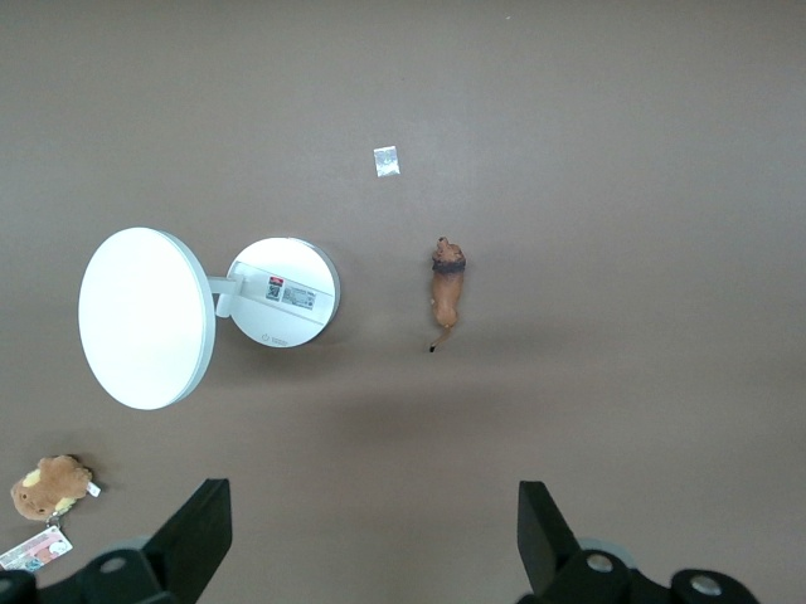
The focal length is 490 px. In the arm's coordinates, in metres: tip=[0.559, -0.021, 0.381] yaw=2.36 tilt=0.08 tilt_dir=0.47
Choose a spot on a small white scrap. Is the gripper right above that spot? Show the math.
Small white scrap: pixel (387, 166)
Where the gripper would land: (406, 306)
Offset right in the picture: about -0.019 m
Offset up in the picture: about 0.154 m
Picture right, in the arm's axes = (cos(yaw), sin(yaw)) = (cos(2.36), sin(2.36)) = (-0.710, 0.704)
Picture up, in the arm's axes = (-sin(yaw), cos(yaw)) = (-0.704, -0.710)
Move = offset right * picture right + offset up * picture up = -0.019 * (-0.710, 0.704) + 0.154 * (-0.704, -0.710) = (-0.095, -0.123) m
New position = tip + move = (0.559, -0.021) + (-0.095, -0.123) = (0.464, -0.144) m
Length of the move = sqrt((-0.095)^2 + (-0.123)^2) = 0.155 m
Lined up (within 0.02 m)? 0.155 >= 0.02, so no
